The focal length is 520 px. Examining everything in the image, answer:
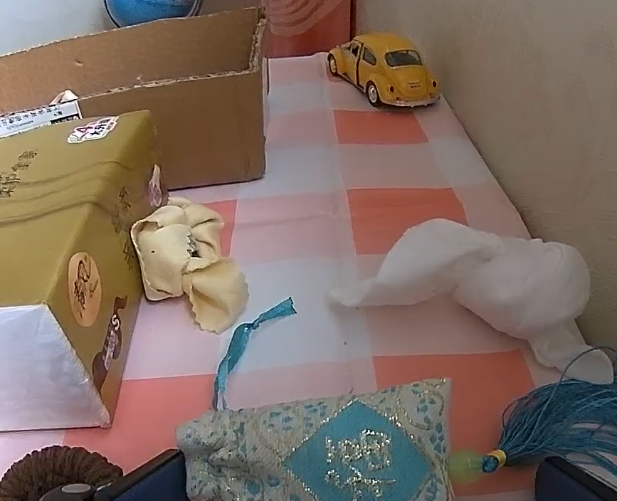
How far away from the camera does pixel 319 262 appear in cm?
22.6

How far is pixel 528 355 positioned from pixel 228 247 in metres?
0.137

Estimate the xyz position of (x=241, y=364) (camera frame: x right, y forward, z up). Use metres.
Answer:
(-0.024, 0.183, -0.040)

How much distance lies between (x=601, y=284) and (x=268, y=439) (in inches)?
5.72

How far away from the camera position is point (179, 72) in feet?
1.202

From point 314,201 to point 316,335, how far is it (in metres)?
0.092

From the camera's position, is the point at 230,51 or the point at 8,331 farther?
the point at 230,51

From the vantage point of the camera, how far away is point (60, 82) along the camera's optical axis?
0.362 m

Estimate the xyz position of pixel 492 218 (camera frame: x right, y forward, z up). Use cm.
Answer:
(8.9, 24.8, 1.7)

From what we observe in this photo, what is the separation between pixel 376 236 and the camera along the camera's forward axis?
0.238m

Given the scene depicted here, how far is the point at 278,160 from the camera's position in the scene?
302mm

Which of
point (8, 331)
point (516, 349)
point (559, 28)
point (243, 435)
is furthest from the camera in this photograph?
point (559, 28)

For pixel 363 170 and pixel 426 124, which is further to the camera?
pixel 426 124

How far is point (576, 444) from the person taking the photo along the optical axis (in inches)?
5.59

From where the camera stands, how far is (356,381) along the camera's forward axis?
17.4cm

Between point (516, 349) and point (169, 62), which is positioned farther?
point (169, 62)

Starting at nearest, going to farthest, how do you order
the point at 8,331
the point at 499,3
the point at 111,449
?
the point at 8,331 < the point at 111,449 < the point at 499,3

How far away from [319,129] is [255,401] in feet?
0.694

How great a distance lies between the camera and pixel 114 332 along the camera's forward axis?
0.178 m

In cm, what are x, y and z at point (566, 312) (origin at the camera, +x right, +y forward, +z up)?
(8.8, 16.5, -1.9)

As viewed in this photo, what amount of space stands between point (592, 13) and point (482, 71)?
0.415 feet

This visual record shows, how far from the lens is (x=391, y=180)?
0.915 ft

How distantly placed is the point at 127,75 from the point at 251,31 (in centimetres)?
9.5
